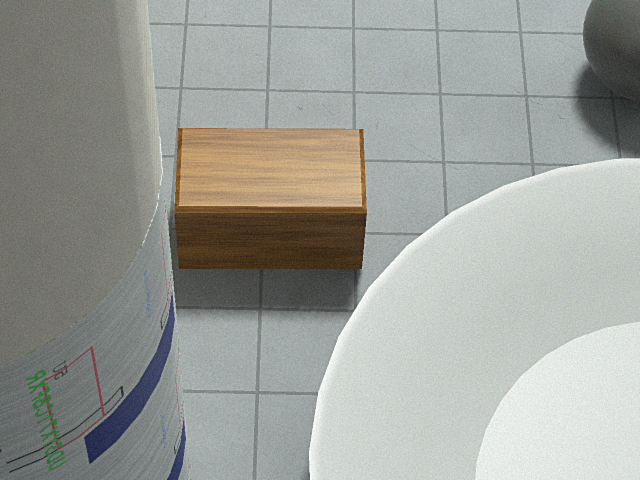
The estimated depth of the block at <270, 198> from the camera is 17 inches.
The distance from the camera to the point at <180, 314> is 17 inches.
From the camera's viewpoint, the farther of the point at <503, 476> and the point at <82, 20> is the point at <503, 476>.
